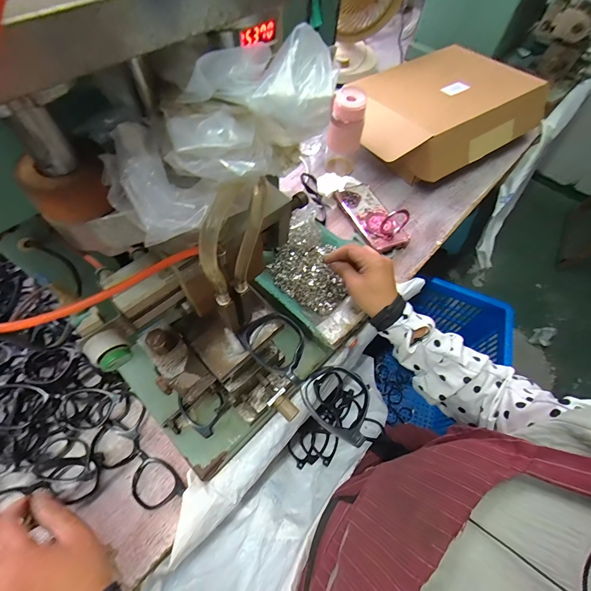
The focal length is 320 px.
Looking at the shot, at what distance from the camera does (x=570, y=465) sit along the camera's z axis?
212mm

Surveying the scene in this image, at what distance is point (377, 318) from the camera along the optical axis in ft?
1.309

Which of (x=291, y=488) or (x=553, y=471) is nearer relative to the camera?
(x=553, y=471)

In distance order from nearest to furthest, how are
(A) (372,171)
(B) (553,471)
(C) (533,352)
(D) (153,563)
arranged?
(B) (553,471) → (D) (153,563) → (A) (372,171) → (C) (533,352)

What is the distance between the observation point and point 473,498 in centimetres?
22.6

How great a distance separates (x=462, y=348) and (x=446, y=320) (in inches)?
30.88

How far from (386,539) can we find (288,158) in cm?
28.8

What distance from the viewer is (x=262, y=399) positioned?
14.77 inches

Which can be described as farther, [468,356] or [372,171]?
[372,171]

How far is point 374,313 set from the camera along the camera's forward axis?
399 millimetres

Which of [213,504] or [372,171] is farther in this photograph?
[372,171]

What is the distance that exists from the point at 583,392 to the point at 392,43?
147.7cm

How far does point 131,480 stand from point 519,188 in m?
1.070

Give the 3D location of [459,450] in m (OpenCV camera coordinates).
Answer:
(0.145, 0.137, 0.280)

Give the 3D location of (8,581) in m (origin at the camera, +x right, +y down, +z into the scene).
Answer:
(-0.222, 0.221, 0.244)

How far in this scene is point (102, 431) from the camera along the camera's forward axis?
394mm

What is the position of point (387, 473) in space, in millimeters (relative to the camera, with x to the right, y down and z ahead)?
(94, 183, 324)

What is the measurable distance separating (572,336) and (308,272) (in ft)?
4.812

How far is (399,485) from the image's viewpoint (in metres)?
0.290

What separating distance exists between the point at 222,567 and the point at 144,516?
13.6 centimetres

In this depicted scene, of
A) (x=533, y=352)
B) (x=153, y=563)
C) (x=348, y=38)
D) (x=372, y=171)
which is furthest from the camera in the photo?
(x=533, y=352)

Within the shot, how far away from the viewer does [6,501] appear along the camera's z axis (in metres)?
0.363

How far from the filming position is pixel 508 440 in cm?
25.6
